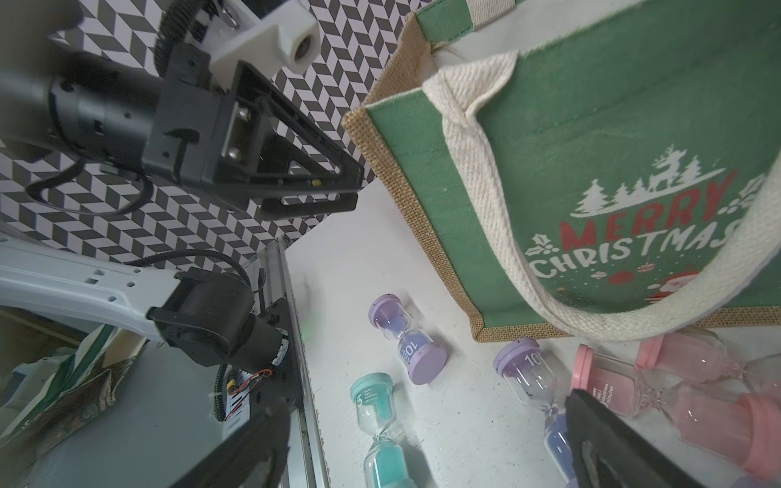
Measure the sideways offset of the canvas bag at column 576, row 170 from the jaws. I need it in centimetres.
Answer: right by 7
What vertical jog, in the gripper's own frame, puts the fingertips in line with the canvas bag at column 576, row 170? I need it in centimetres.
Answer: up by 6
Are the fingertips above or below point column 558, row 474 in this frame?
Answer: above
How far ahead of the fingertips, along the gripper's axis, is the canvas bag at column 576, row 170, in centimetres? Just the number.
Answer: 7
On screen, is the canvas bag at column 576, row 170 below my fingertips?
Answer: no
